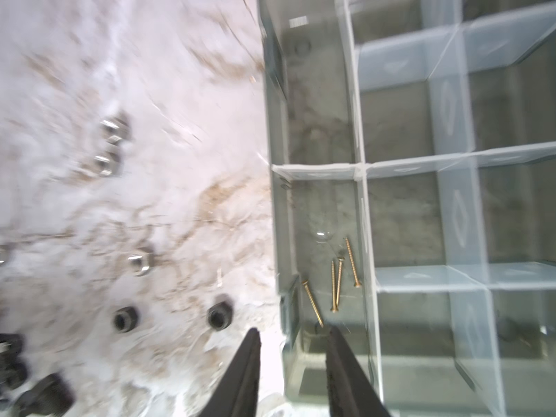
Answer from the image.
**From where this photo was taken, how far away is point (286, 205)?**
20.6 centimeters

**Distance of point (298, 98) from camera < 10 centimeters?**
no

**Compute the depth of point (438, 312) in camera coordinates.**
18.0 centimeters

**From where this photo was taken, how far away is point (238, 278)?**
22.8 centimeters

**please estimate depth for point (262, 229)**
22.3 centimeters

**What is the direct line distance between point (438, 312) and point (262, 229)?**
16.0 centimeters

